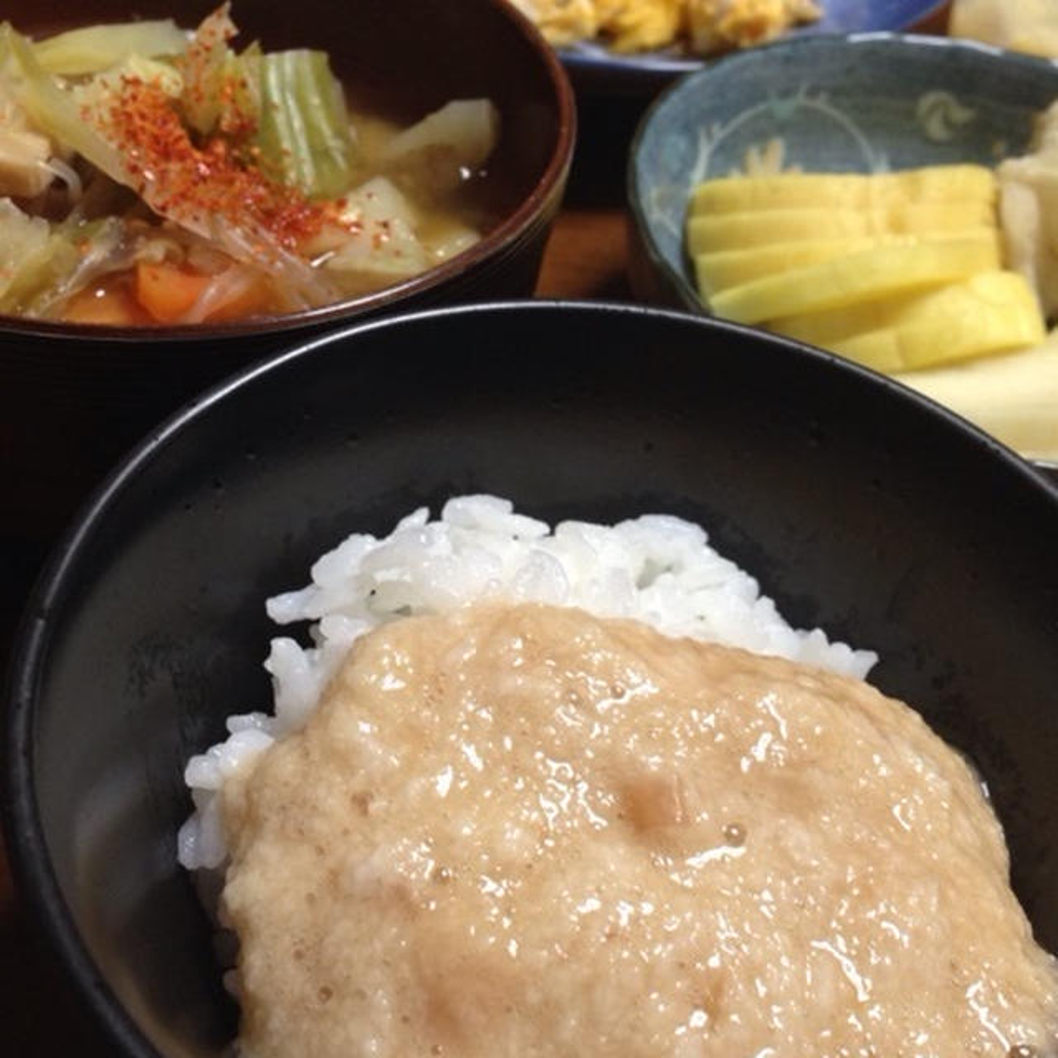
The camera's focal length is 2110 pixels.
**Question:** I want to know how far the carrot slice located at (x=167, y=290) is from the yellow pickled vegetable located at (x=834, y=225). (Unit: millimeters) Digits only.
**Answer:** 118

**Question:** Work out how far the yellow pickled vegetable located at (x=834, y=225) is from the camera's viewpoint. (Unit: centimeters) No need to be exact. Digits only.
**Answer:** 36

